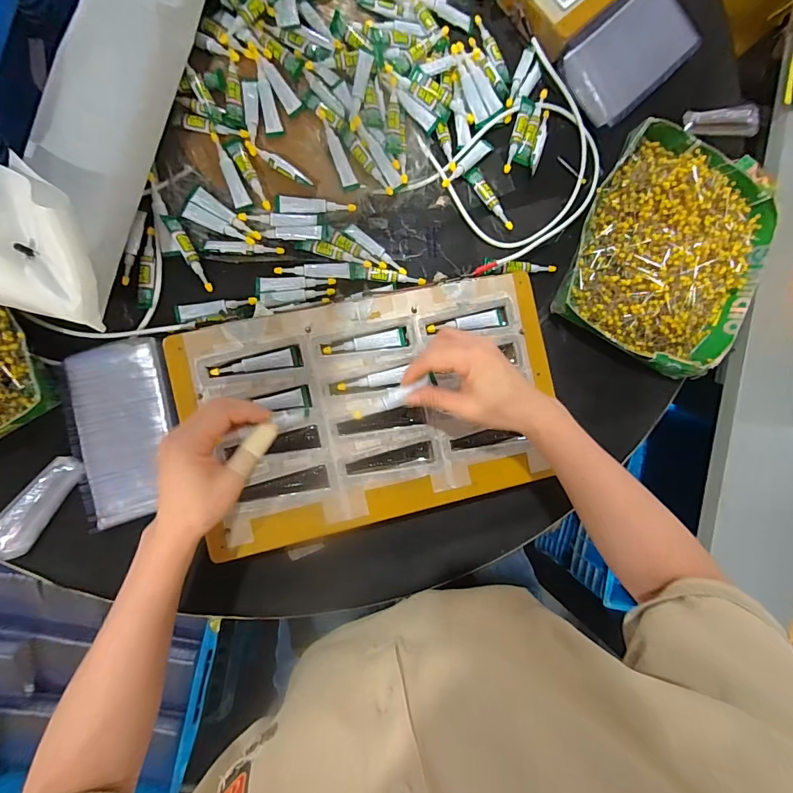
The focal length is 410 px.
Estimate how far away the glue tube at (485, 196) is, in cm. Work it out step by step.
Endpoints: (469, 170), (510, 231)
Real size ≈ 8.6 cm
Size in the image = sqrt((510 - 469)^2 + (231 - 170)^2) = 73 px
Distance = focal length * real size / size in the image = 410 * 8.6 / 73 = 48.3 cm
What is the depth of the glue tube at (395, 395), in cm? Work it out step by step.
Endpoints: (351, 418), (431, 381)
Real size ≈ 8.2 cm
Size in the image = sqrt((431 - 351)^2 + (418 - 381)^2) = 88 px
Distance = focal length * real size / size in the image = 410 * 8.2 / 88 = 38.2 cm
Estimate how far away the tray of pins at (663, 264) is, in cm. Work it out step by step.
Endpoints: (724, 155), (621, 350)
Real size ≈ 26.2 cm
Size in the image = sqrt((724 - 621)^2 + (350 - 155)^2) = 221 px
Distance = focal length * real size / size in the image = 410 * 26.2 / 221 = 48.6 cm
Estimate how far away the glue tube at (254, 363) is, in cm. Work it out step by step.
Endpoints: (208, 371), (301, 355)
Real size ≈ 9.5 cm
Size in the image = sqrt((301 - 208)^2 + (371 - 355)^2) = 94 px
Distance = focal length * real size / size in the image = 410 * 9.5 / 94 = 41.4 cm
